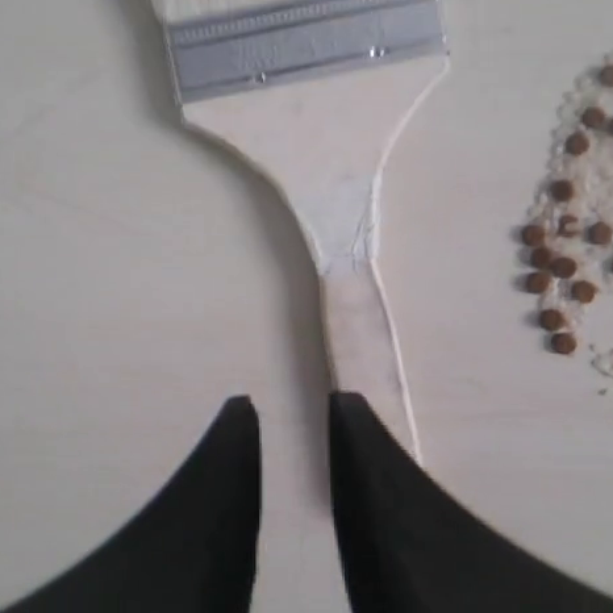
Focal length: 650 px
Input: Please say distance from gripper finger tip until the handle. Reply in plain English.
Output: Estimated at 4.3 inches.
Input: fingertips to the brush, forward component along the gripper's axis only? Reply in plain English.
Output: About 5.6 inches along the axis.
Input: The brush, left or right of the fingertips, and how much? Reply in plain English.
Output: About 0.2 inches right, I think.
